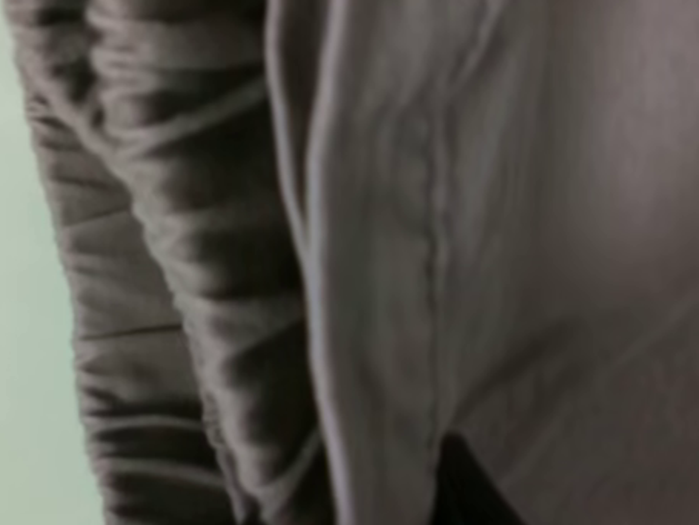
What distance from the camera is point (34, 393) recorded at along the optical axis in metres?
0.285

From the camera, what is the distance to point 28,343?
28.0 cm

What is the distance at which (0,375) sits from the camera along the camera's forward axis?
283mm

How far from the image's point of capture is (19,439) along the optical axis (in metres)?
0.290

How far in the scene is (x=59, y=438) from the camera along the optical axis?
0.946ft

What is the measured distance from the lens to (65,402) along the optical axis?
28.4cm
